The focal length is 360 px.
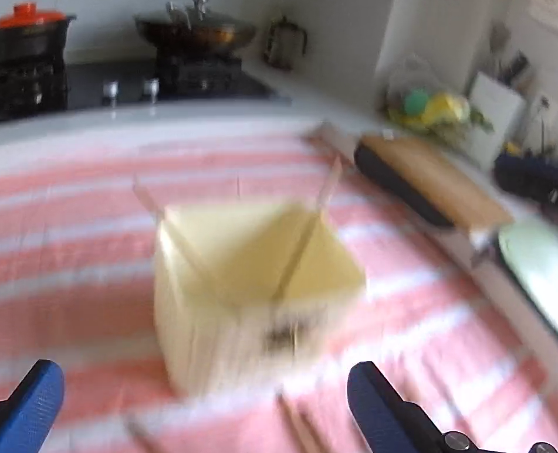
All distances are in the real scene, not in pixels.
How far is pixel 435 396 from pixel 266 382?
21.1 cm

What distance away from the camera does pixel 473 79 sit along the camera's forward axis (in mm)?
874

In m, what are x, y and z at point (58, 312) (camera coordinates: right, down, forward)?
(-0.226, 0.087, 0.318)

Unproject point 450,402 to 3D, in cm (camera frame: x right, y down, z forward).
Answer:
(21.5, 19.7, 36.0)

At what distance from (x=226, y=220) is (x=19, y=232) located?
11.54 inches

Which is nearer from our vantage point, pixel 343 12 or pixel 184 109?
pixel 184 109

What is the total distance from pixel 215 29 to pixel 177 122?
0.902ft

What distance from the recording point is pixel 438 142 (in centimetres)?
93.1

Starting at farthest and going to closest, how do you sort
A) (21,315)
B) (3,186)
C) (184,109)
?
1. (184,109)
2. (3,186)
3. (21,315)

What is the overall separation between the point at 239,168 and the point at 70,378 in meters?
0.46

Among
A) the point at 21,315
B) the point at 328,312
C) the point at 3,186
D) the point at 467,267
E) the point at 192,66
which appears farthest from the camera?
the point at 192,66

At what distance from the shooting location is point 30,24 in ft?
1.73

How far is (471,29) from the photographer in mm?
797

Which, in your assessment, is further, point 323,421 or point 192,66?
point 192,66

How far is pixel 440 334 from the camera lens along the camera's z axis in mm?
444

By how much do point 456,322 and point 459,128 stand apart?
2.076ft

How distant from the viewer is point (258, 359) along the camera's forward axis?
278mm

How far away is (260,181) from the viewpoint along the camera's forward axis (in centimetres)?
62.0

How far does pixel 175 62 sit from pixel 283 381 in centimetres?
76.2

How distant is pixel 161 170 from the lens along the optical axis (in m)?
0.58

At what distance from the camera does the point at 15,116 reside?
1.752 ft

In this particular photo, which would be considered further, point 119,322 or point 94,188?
point 94,188

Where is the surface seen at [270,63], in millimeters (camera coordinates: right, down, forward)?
(-9, -568, 1178)
